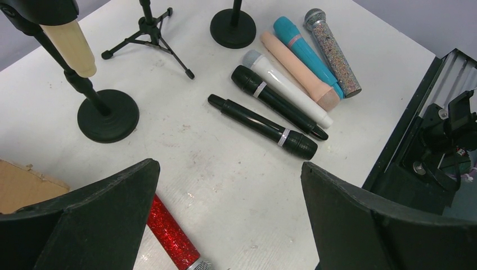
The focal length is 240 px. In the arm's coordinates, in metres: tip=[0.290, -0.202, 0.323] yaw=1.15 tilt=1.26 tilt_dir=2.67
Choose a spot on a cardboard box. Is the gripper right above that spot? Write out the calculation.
Cardboard box: at (28, 188)
Spot straight below the gripper: (211, 210)
Offset right in the picture ≈ -0.215 m
Offset up in the picture ≈ 0.007 m
Picture right, in the arm's axes = (cos(yaw), sin(yaw)) = (cos(1.15), sin(1.15)) = (0.408, 0.913)
Picture up, in the arm's axes = (-sin(yaw), cos(yaw)) = (-0.913, 0.408)
Move = offset right · picture right + offset up · picture up = -0.215 · (0.408, 0.913) + 0.007 · (-0.913, 0.408) = (-0.094, -0.193) m
Target = tip + move = (0.290, -0.202) + (-0.094, -0.193) = (0.196, -0.395) m
Distance to move = √((-0.094)² + (-0.193)²) = 0.215 m
Lined up (within 0.02 m)? 0.215 ≥ 0.02, so no
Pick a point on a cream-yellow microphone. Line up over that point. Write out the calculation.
Cream-yellow microphone: at (65, 35)
Spot straight below the gripper: (211, 210)
Offset right in the picture ≈ -0.163 m
Offset up in the picture ≈ 0.146 m
Picture right, in the arm's axes = (cos(yaw), sin(yaw)) = (cos(1.15), sin(1.15)) = (0.408, 0.913)
Picture up, in the arm's axes = (-sin(yaw), cos(yaw)) = (-0.913, 0.408)
Move = offset right · picture right + offset up · picture up = -0.163 · (0.408, 0.913) + 0.146 · (-0.913, 0.408) = (-0.200, -0.089) m
Target = tip + move = (0.290, -0.202) + (-0.200, -0.089) = (0.090, -0.291) m
Distance to move = √((-0.200)² + (-0.089)²) = 0.219 m
Lined up before moving (within 0.02 m)? 0.219 ≥ 0.02, so no
